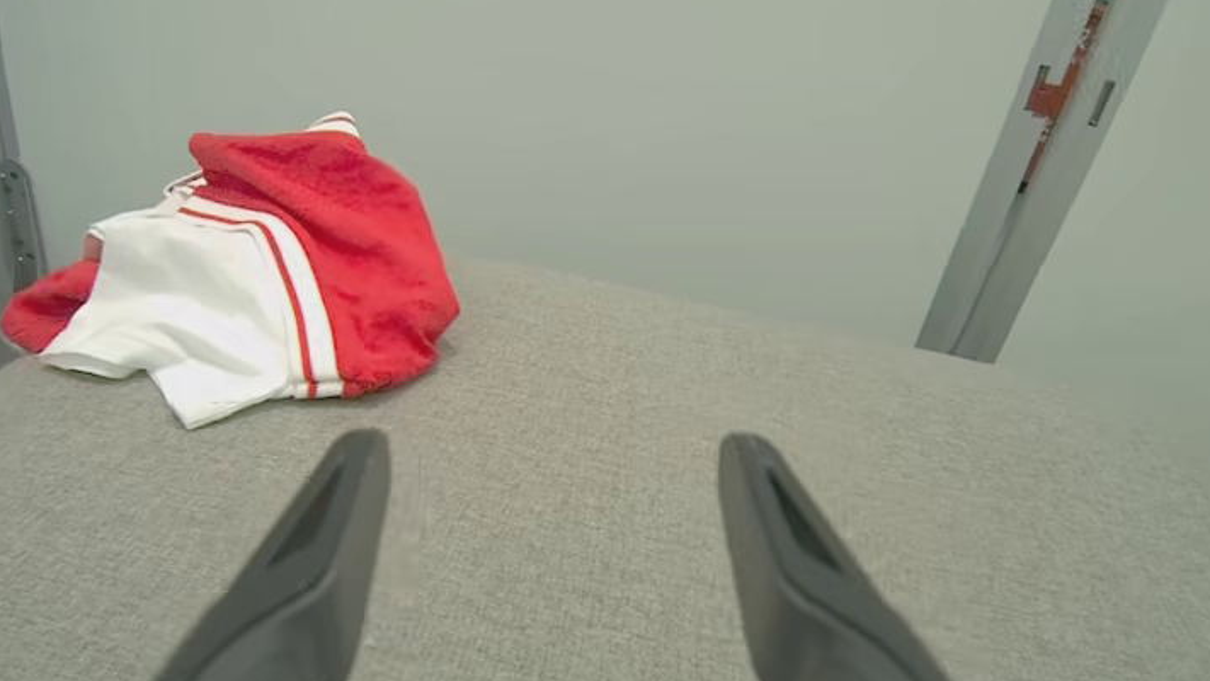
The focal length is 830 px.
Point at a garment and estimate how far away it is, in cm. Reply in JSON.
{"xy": [259, 291], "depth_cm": 36.4}
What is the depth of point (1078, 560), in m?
0.304
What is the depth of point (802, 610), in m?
0.078
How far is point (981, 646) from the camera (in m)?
0.263
